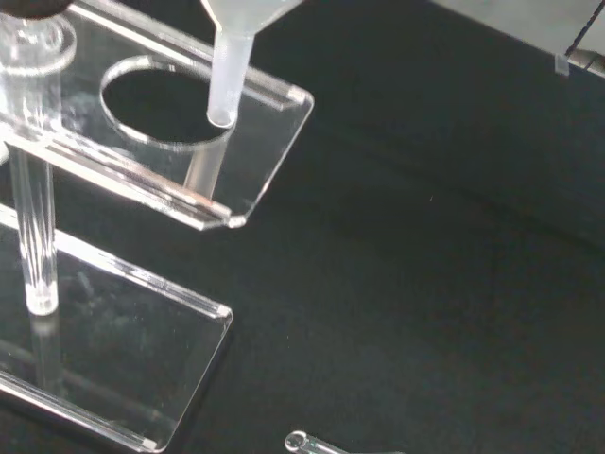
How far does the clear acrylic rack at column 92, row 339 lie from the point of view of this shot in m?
About 0.334 meters from the camera.
